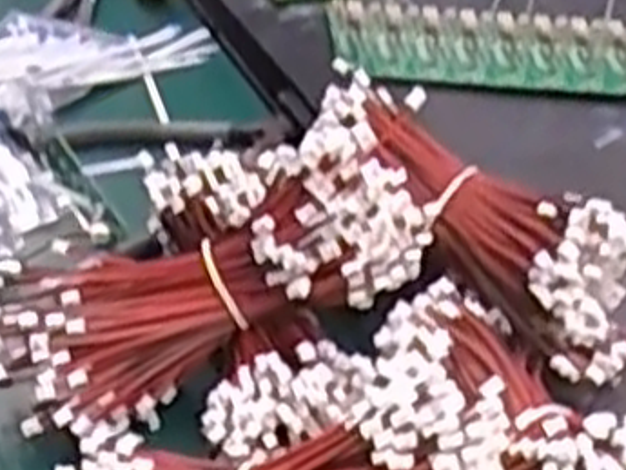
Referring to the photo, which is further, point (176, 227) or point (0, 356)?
point (176, 227)

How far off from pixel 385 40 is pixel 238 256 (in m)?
0.248

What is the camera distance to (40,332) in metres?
0.480

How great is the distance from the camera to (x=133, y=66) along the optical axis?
2.335 feet

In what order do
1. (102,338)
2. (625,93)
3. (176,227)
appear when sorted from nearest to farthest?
(102,338) < (176,227) < (625,93)

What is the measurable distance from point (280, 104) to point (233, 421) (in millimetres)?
241

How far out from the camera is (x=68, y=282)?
495mm

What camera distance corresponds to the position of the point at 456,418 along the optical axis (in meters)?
0.419

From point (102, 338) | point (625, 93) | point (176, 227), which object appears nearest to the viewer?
point (102, 338)

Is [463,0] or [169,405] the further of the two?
[463,0]

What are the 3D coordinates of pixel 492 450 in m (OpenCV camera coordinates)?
(0.059, 0.071, 0.413)

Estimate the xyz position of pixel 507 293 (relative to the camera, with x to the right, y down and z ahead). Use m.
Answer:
(0.078, 0.023, 0.509)

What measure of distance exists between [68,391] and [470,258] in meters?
0.171

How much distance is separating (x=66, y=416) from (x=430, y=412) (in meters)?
0.145

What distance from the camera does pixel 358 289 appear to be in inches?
19.57

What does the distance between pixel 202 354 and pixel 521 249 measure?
135 mm

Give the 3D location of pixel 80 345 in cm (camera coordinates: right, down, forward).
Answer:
(-9.0, 4.3, 48.2)

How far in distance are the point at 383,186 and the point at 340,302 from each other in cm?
4.9

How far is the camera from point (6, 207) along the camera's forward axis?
0.585m

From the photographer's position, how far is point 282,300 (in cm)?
48.8

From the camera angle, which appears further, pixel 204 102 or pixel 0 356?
pixel 204 102

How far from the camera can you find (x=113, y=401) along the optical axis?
0.482 m

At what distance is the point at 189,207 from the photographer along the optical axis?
1.732ft
